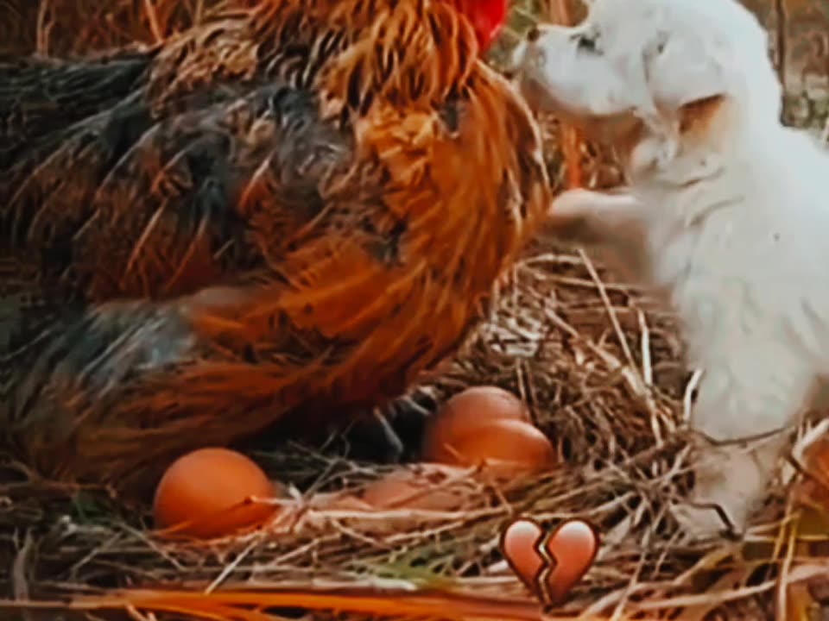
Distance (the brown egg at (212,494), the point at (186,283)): 9cm
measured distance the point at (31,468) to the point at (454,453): 19cm
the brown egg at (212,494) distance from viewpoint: 106cm
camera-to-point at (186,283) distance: 106cm
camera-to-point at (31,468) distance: 109cm
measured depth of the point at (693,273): 105cm
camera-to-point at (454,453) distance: 109cm
